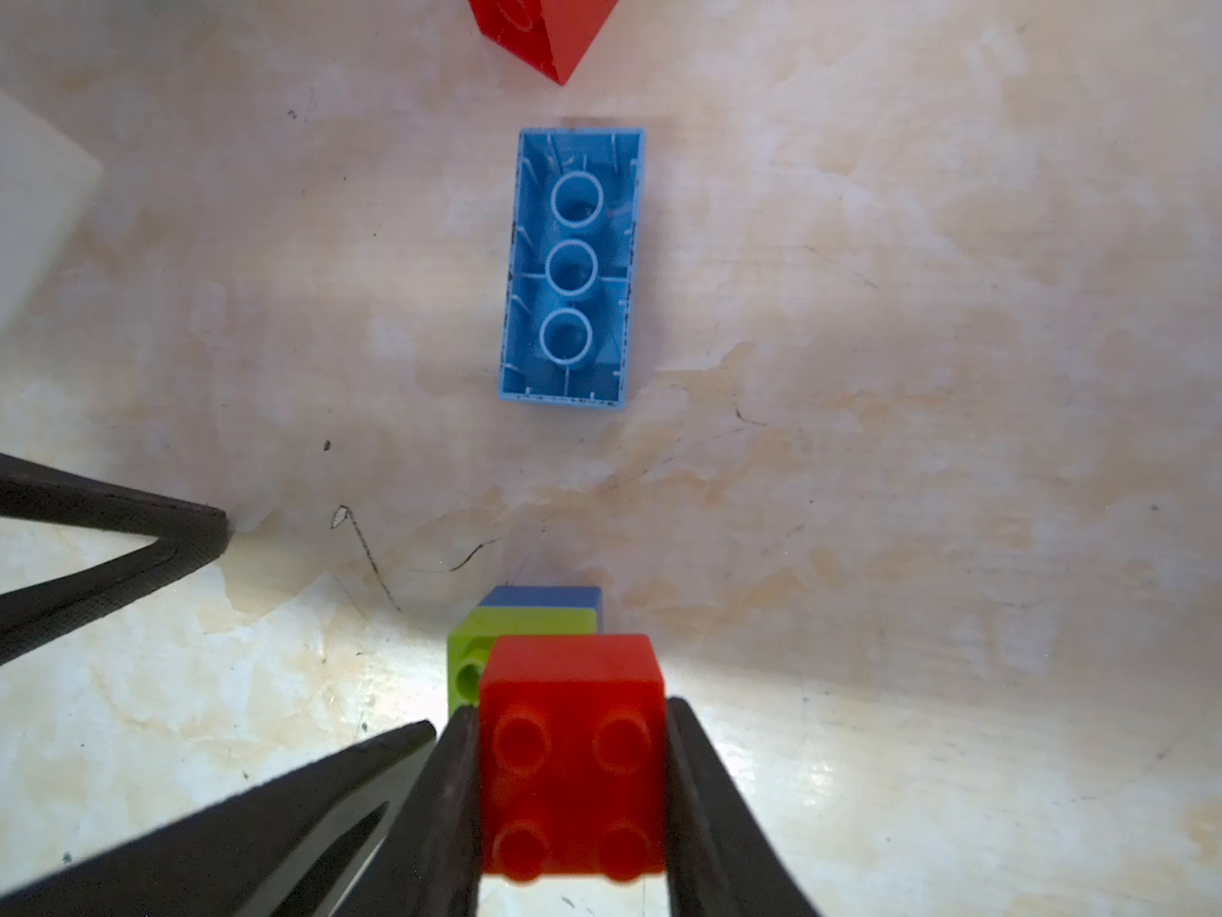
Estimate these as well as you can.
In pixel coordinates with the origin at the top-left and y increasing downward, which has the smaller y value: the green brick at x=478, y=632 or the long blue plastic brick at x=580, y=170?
the long blue plastic brick
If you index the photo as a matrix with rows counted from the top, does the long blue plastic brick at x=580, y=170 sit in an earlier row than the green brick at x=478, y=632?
yes
